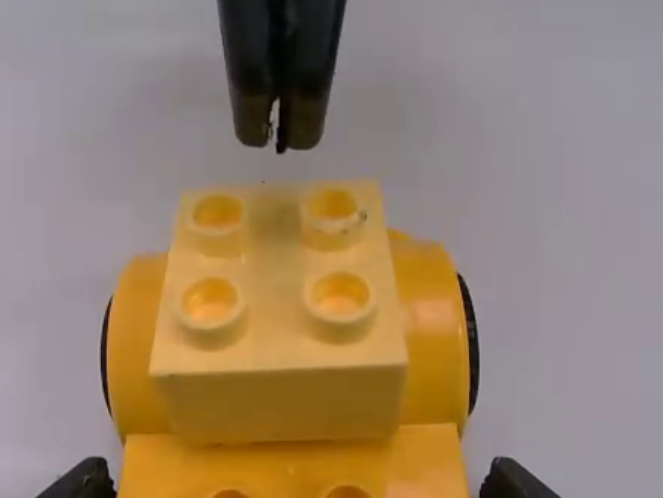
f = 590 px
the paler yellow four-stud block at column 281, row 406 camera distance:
77 mm
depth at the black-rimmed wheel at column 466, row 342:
89 mm
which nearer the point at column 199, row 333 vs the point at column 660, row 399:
The point at column 199, row 333
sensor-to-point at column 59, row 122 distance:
170 mm
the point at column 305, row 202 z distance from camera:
87 mm
